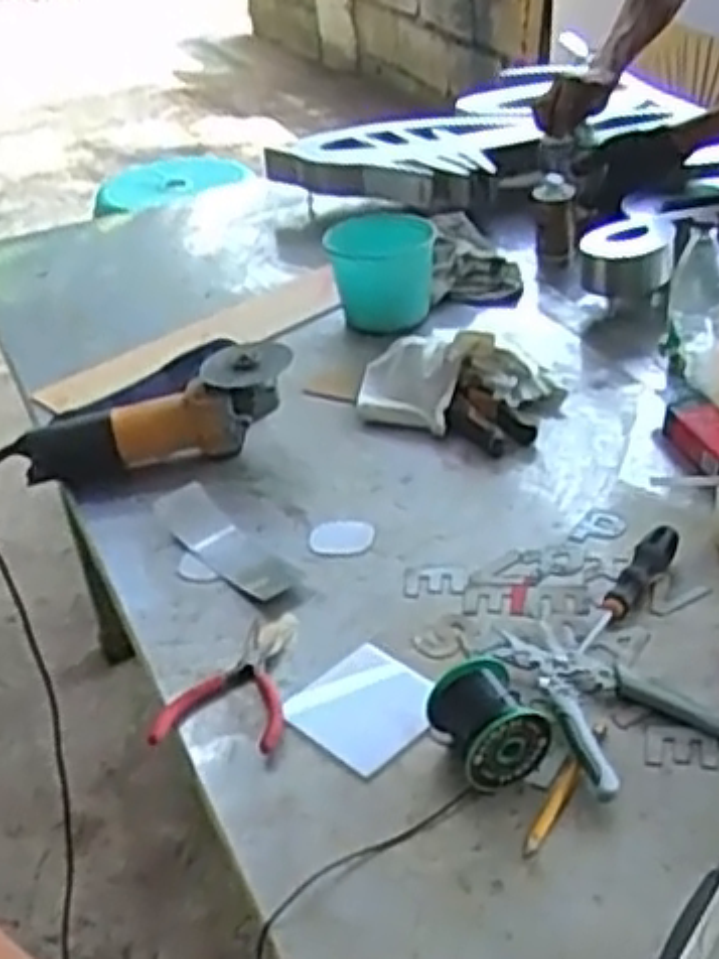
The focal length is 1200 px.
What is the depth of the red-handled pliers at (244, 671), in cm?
97.5
